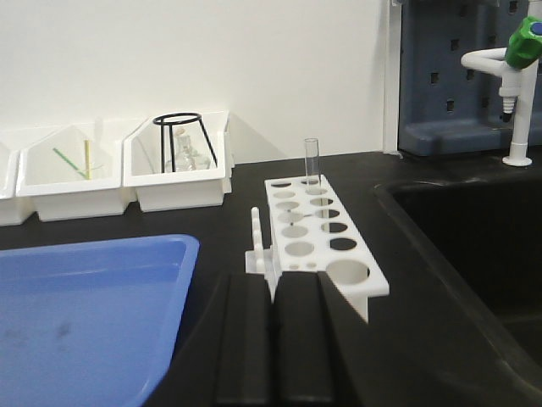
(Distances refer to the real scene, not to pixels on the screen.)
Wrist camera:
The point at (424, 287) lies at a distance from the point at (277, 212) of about 17.2 centimeters.
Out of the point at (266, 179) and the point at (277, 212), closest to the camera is the point at (277, 212).
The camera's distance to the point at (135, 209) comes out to 68.5 centimeters.
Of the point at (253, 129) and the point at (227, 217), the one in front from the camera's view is the point at (227, 217).
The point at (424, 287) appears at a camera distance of 42.8 centimeters.
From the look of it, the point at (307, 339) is 8.7 centimeters from the camera.
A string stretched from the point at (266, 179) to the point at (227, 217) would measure 16.8 centimeters.
